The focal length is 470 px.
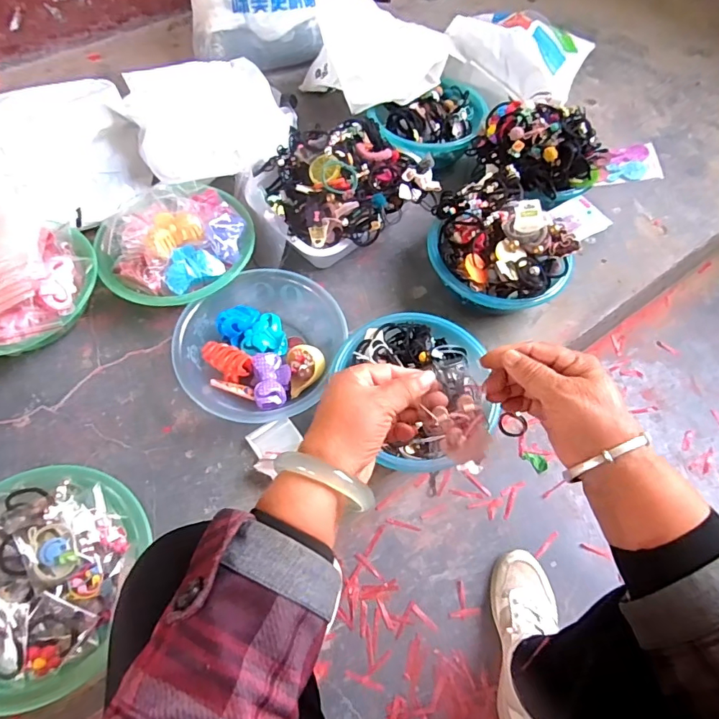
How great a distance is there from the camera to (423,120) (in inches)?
34.32

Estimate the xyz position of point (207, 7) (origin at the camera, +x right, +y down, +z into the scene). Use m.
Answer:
(-0.314, -0.726, 0.961)

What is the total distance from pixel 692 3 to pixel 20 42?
168.1 centimetres

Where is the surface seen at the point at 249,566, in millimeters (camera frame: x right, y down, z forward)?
(-65, 123, 275)

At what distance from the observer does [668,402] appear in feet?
3.05

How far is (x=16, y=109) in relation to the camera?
30.55 inches

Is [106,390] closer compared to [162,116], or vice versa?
[106,390]

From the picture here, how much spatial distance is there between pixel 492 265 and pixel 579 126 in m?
0.32

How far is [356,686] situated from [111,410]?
0.54 metres

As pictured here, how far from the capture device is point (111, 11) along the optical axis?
3.466ft

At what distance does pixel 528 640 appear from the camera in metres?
0.63

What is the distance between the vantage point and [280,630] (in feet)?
0.89

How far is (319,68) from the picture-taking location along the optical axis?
977 mm

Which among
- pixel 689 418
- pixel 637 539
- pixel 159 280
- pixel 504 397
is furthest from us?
pixel 689 418

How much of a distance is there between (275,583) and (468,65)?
100.7cm

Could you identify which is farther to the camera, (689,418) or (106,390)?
(689,418)

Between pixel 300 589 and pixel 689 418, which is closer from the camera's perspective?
pixel 300 589

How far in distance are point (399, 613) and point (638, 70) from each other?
1.33 meters

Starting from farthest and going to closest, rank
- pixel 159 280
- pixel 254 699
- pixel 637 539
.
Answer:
pixel 159 280
pixel 637 539
pixel 254 699

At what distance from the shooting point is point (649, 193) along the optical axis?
0.92m

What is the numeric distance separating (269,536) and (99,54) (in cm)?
122.5

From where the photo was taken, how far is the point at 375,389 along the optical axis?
0.34m

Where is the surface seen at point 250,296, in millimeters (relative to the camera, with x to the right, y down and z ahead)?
(-176, -102, 753)
